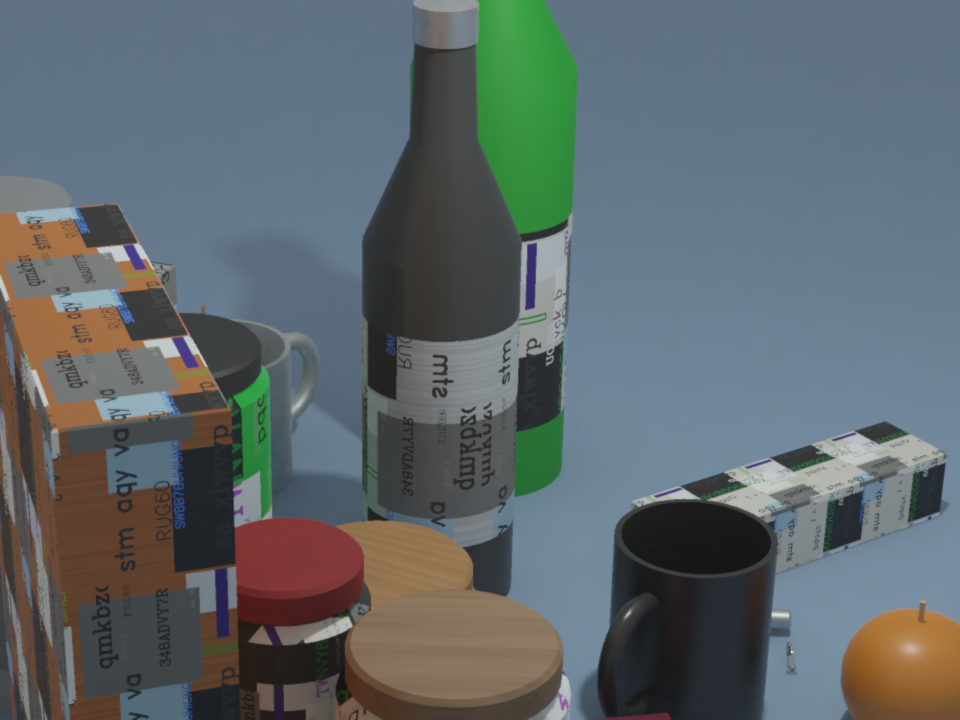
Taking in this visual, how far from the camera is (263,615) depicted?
31.12 inches

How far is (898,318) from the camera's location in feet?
4.678

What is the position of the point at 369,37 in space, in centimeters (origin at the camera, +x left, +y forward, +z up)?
(10.4, 201.6, 30.2)

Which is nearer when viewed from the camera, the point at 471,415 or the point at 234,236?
the point at 471,415

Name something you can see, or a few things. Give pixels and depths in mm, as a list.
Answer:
- bottle [443, 316]: 997 mm

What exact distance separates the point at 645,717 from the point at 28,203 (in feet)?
1.596

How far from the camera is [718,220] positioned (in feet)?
5.211

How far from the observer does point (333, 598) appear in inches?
31.34

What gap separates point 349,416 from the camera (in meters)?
1.272

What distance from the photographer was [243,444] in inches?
40.67

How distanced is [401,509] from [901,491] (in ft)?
0.926

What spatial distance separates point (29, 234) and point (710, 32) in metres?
1.366

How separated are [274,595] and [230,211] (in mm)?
827

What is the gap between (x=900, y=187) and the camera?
1664 millimetres

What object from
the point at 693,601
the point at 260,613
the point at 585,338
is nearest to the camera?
the point at 260,613

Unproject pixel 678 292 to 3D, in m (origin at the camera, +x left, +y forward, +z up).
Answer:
(-0.135, 1.459, 0.046)

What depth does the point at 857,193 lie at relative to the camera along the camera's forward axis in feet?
5.410

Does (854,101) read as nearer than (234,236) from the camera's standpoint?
No
